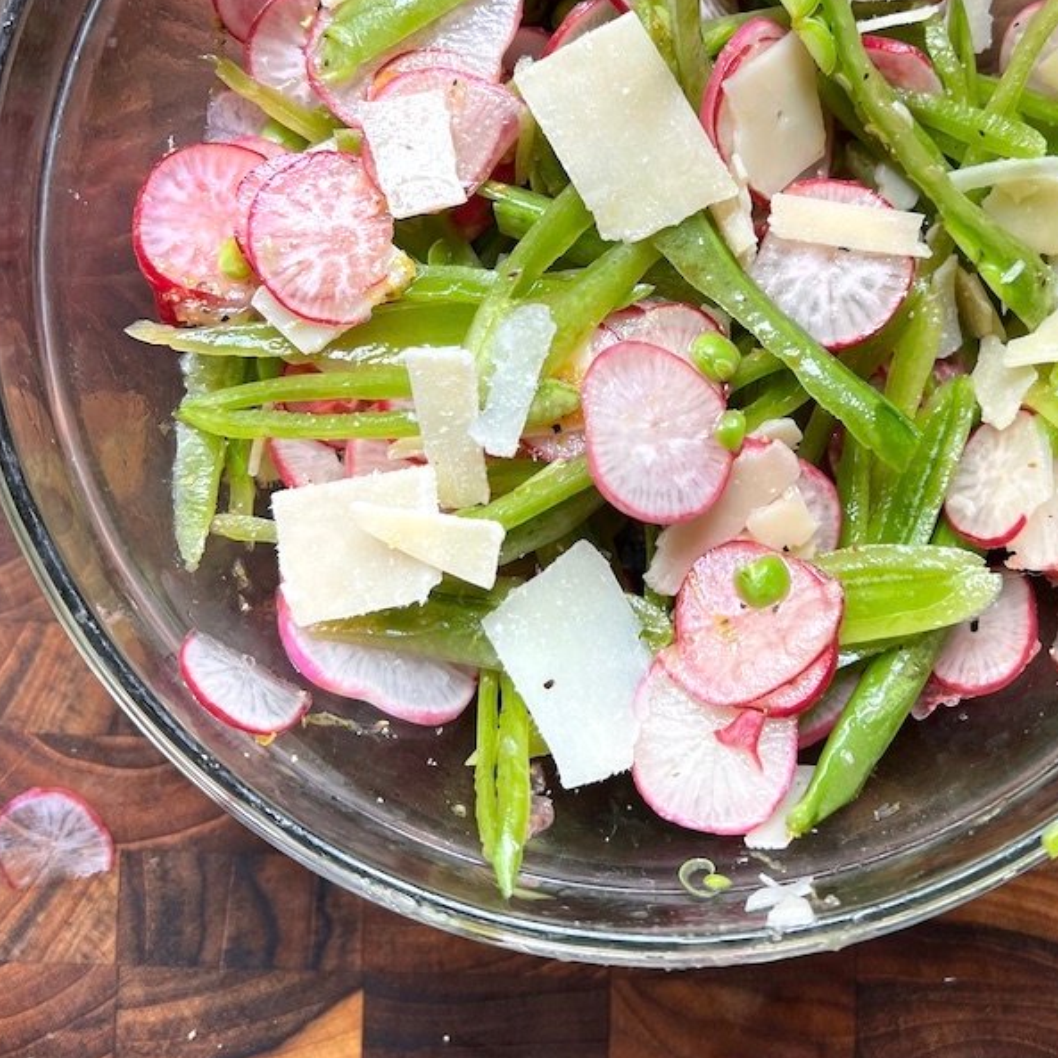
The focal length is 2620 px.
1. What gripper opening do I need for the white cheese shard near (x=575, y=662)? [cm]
~2.4 cm
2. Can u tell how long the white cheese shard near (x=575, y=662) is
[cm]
~3.9 cm
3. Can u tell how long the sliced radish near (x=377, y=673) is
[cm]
~3.5 cm
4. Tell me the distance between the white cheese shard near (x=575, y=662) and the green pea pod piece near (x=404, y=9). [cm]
~11.8 cm
